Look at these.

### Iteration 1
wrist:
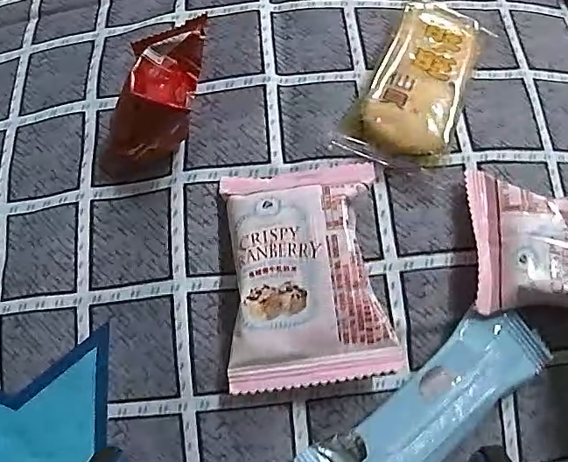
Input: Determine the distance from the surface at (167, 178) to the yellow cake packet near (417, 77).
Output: The vector from the surface at (167, 178) to the yellow cake packet near (417, 77) has a length of 107 mm.
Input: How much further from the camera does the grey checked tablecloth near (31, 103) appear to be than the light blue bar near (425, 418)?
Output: Relative to the camera, the grey checked tablecloth near (31, 103) is deeper than the light blue bar near (425, 418) by 58 mm.
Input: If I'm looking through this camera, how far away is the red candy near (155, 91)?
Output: Along the camera's viewing axis, the red candy near (155, 91) is 191 mm out.

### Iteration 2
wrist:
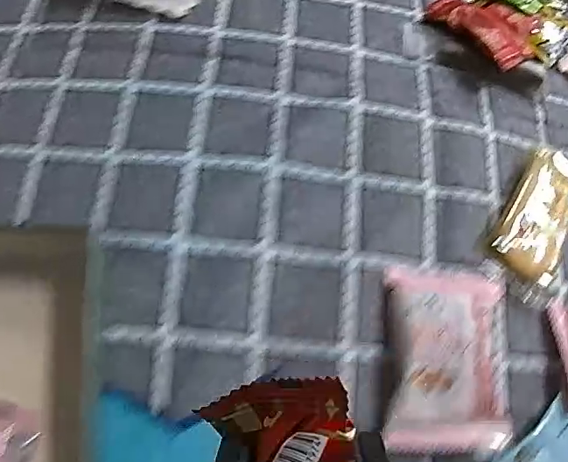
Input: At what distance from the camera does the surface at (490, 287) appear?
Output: The camera sees the surface at (490, 287) at a depth of 237 mm.
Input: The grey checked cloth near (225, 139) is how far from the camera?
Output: In camera coordinates, the grey checked cloth near (225, 139) has a depth of 260 mm.
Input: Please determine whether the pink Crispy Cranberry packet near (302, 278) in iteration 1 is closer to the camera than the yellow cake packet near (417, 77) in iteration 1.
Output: Yes.
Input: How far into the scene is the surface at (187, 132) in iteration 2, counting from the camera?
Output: Along the camera's viewing axis, the surface at (187, 132) in iteration 2 is 259 mm out.
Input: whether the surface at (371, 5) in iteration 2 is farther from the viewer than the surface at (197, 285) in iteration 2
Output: Yes.
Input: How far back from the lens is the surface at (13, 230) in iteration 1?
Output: The camera sees the surface at (13, 230) in iteration 1 at a depth of 203 mm.
